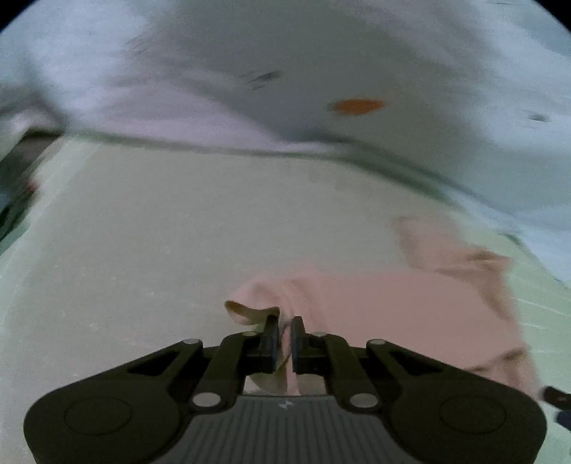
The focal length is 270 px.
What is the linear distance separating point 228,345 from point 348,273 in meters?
0.241

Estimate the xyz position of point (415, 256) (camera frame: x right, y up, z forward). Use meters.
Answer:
(0.186, -0.005, 0.347)

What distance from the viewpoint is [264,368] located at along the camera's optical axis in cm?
9.3

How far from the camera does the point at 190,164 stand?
35.0 cm

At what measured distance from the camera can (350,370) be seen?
0.234ft

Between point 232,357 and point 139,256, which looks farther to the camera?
point 139,256

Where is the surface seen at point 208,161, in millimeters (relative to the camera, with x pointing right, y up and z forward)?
(-109, 132, 359)

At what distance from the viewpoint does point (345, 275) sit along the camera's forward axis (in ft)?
1.004

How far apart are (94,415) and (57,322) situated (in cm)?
23.8

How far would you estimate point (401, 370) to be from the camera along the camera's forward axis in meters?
0.069

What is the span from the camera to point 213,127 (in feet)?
1.150

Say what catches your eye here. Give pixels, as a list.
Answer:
- pink garment [392, 306]

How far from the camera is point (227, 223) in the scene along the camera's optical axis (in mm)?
315

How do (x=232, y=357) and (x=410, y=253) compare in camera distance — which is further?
(x=410, y=253)

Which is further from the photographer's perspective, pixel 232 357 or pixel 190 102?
pixel 190 102

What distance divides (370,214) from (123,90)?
0.417 metres

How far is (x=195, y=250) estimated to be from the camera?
0.285m

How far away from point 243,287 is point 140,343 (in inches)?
4.63
